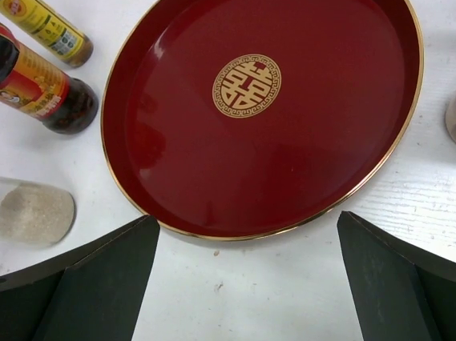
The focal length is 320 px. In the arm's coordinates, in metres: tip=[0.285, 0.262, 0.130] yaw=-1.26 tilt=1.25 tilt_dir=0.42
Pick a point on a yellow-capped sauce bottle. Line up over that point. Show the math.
Yellow-capped sauce bottle: at (22, 6)
Spot straight below the gripper: (296, 250)
Gap right in the picture: about -0.253 m
Gap up in the picture: about 0.249 m
Picture right, in the arm's axes = (cos(yaw), sin(yaw)) = (cos(-1.26), sin(-1.26)) = (0.306, -0.952)
Picture up, in the arm's axes = (-sin(yaw), cos(yaw)) = (0.952, 0.306)
Move = gap right * picture right + gap up * picture up = -0.253 * (0.306, -0.952) + 0.249 * (0.952, 0.306) = (0.160, 0.317) m
Target = tip + move = (0.285, 0.262) + (0.160, 0.317) = (0.445, 0.579) m
Distance to move = sqrt(0.160^2 + 0.317^2) = 0.355 m
Already lined up (within 0.02 m)? 0.355 >= 0.02, so no
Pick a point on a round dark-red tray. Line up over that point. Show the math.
Round dark-red tray: at (259, 100)
Spot straight below the gripper: (296, 250)
Gap right in the picture: about -0.026 m
Gap up in the picture: about 0.138 m
Picture right, in the arm's axes = (cos(yaw), sin(yaw)) = (cos(-1.26), sin(-1.26)) = (0.306, -0.952)
Picture up, in the arm's axes = (-sin(yaw), cos(yaw)) = (0.952, 0.306)
Move = gap right * picture right + gap up * picture up = -0.026 * (0.306, -0.952) + 0.138 * (0.952, 0.306) = (0.123, 0.067) m
Target = tip + move = (0.285, 0.262) + (0.123, 0.067) = (0.408, 0.329) m
Distance to move = sqrt(0.123^2 + 0.067^2) = 0.140 m
Already lined up (within 0.02 m)? 0.140 >= 0.02, so no
